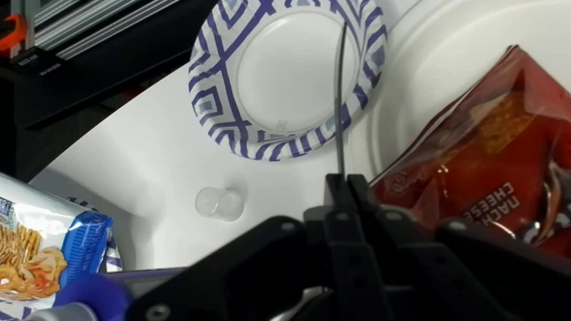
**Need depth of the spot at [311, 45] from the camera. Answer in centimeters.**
Roughly 30.3cm

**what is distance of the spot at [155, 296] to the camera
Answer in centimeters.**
Roughly 9.0cm

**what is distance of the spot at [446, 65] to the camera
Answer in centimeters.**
Roughly 26.2cm

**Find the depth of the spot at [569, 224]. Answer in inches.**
Roughly 7.3in

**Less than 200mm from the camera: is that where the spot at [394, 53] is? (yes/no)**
No

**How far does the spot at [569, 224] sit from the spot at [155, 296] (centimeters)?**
Roughly 18.9cm

